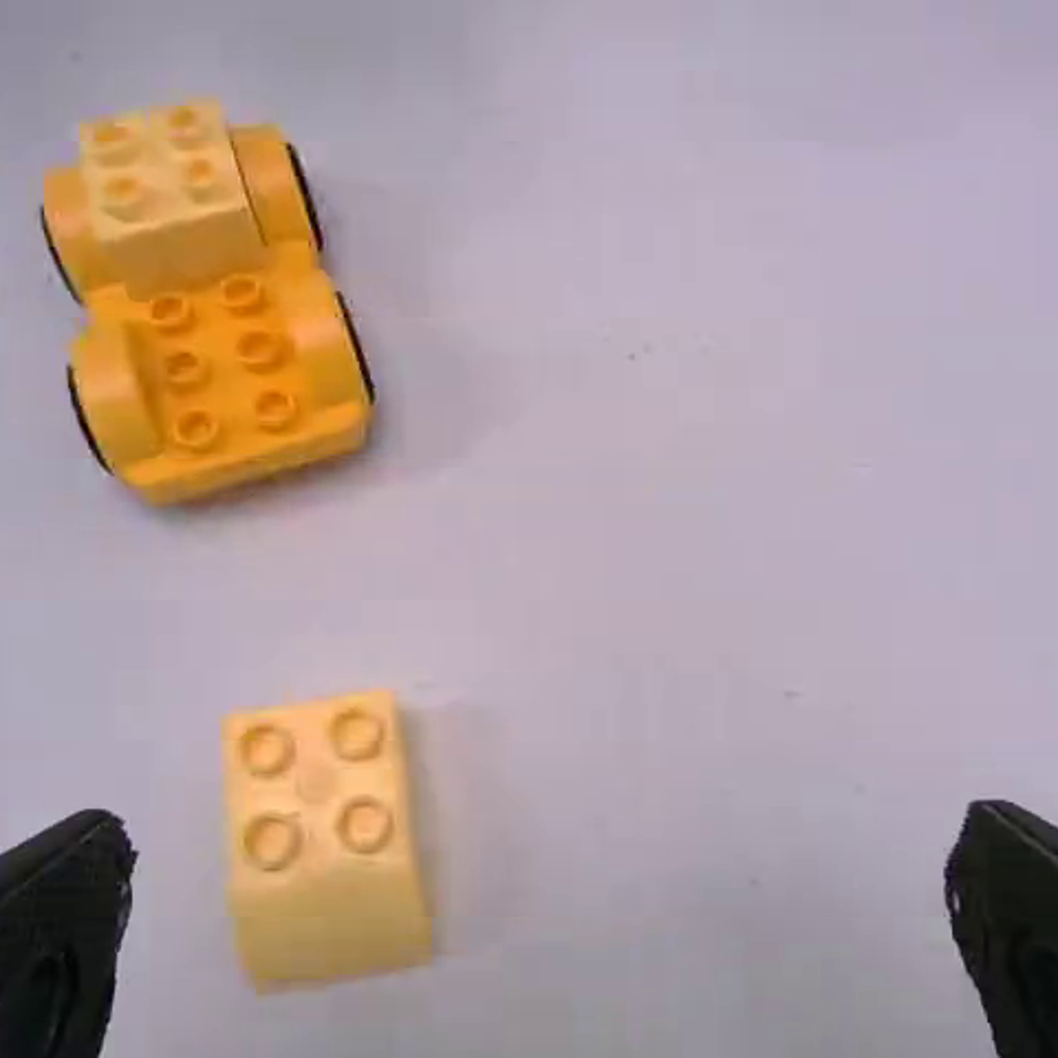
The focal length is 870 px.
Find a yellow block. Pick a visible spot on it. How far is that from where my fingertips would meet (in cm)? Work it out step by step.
Where the fingertips would meet: at (546, 856), depth: about 9.5 cm
Yellow block: at (225, 384), depth: about 18.7 cm
Ahead = object depth - fingertip depth = 18.7 - 9.5 = 9.2 cm
Right of the fingertips: about -6.9 cm
Down from the fingertips: about -6.8 cm
Total distance = sqrt(ahead^2 + right^2 + down^2) = sqrt(9.2^2 + (-6.9)^2 + (-6.8)^2) = 13.4 cm
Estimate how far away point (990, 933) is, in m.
0.09
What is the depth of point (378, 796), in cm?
15.2
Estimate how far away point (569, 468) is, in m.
0.21
